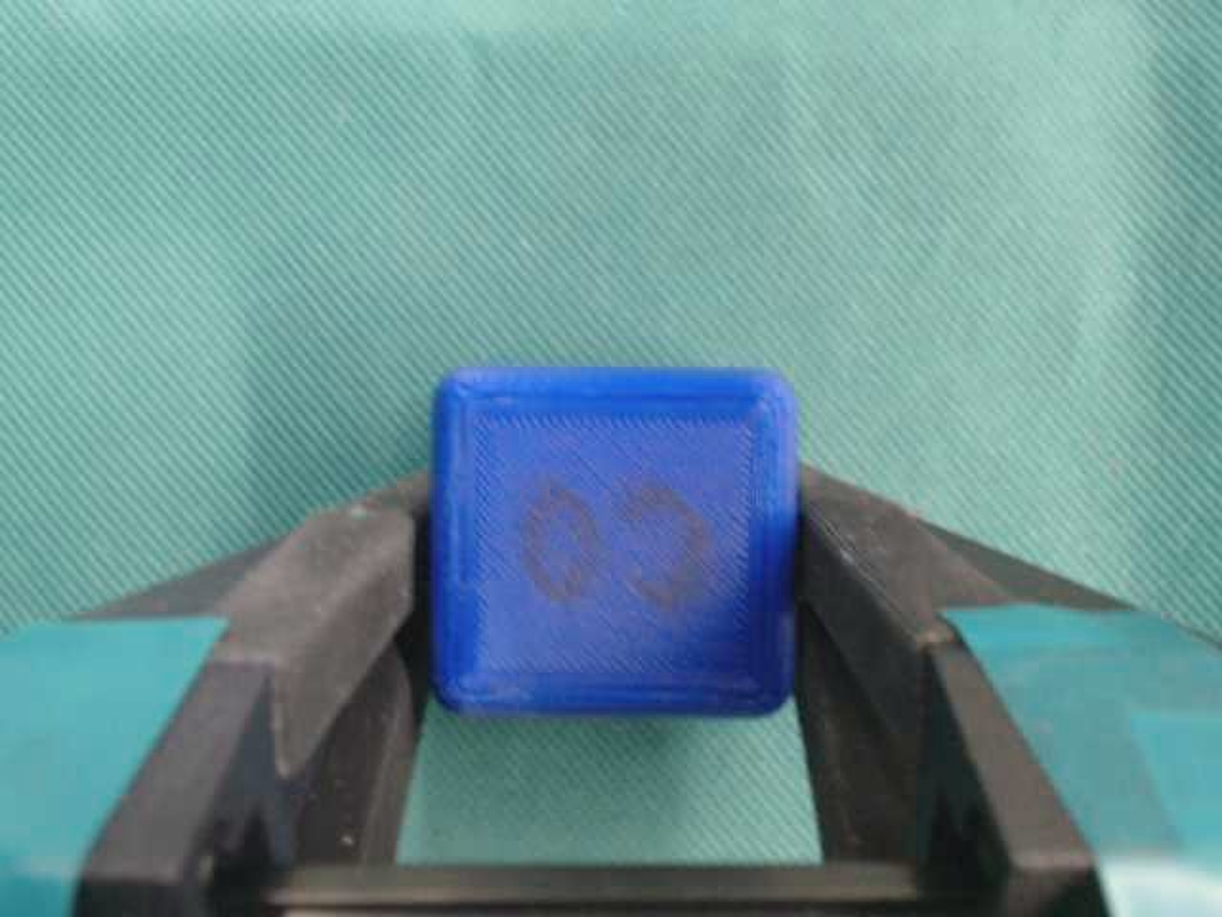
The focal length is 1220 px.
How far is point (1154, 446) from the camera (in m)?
0.18
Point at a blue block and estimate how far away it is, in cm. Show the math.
Pixel: (611, 541)
Opposite edges: (432, 540), (793, 543)
Apparent span = sqrt((793 - 432)**2 + (543 - 540)**2) = 361 px
Real span ~ 4.1 cm
Depth = focal length * real span / apparent span = 1220 * 4.1 / 361 = 13.9 cm
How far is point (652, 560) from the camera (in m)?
0.14
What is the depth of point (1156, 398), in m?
0.18
